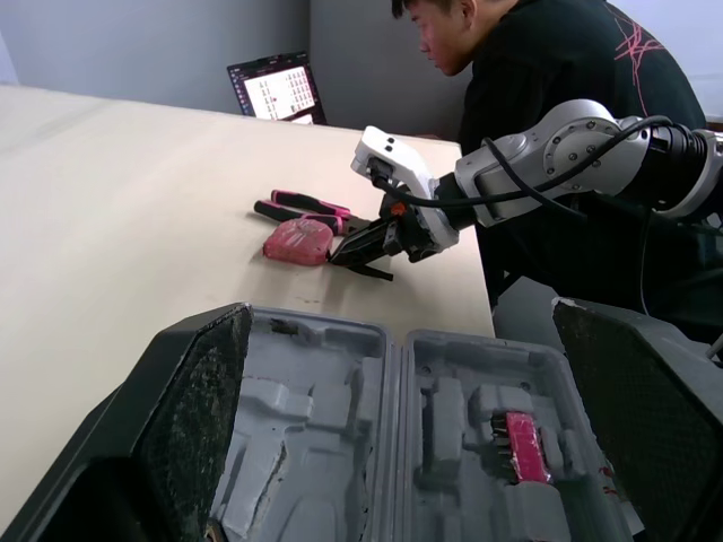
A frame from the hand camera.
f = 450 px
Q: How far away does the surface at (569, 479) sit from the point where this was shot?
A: Roughly 23.9cm from the viewpoint.
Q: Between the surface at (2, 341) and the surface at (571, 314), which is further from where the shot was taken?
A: The surface at (2, 341), it's more distant.
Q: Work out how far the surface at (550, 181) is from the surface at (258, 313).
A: Somewhere around 22.7cm.
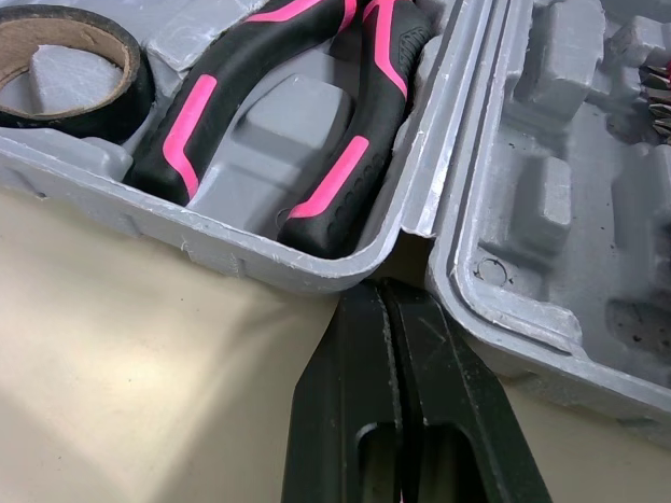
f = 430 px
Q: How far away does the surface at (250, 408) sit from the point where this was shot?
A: Roughly 8.4cm from the viewpoint.
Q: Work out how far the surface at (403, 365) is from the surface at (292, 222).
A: Somewhere around 3.6cm.
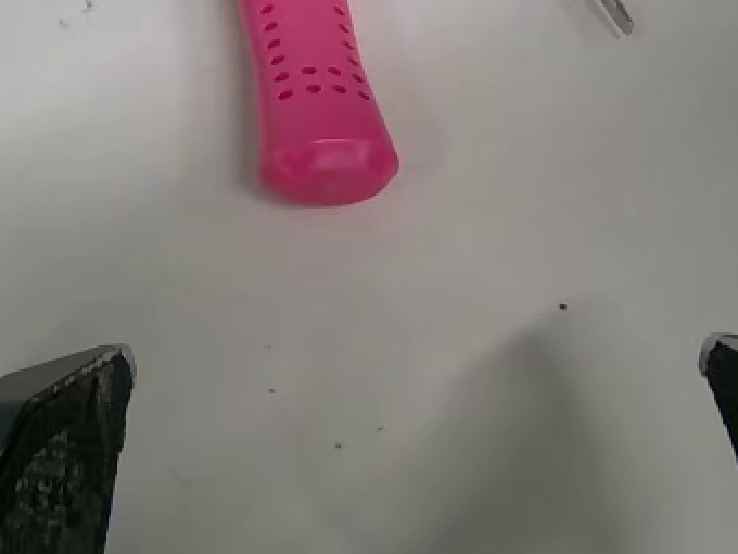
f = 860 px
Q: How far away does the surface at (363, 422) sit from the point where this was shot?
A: Roughly 12.0cm from the viewpoint.
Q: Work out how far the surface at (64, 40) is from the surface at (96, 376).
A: Somewhere around 8.6cm.
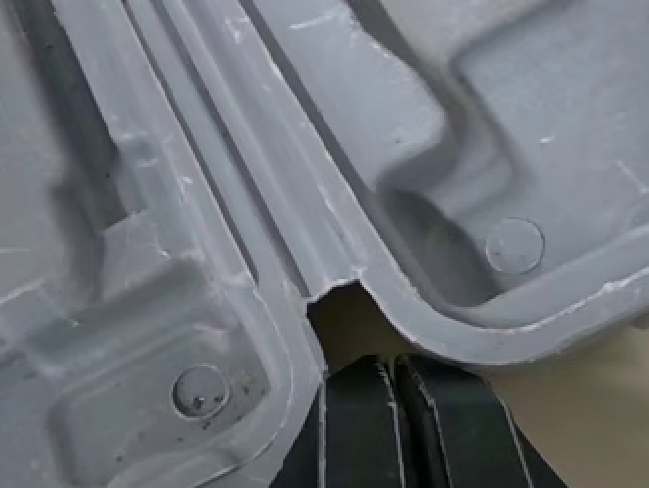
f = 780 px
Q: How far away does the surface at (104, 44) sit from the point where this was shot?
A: Roughly 11.9cm from the viewpoint.
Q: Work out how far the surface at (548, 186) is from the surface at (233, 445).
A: Somewhere around 5.5cm.
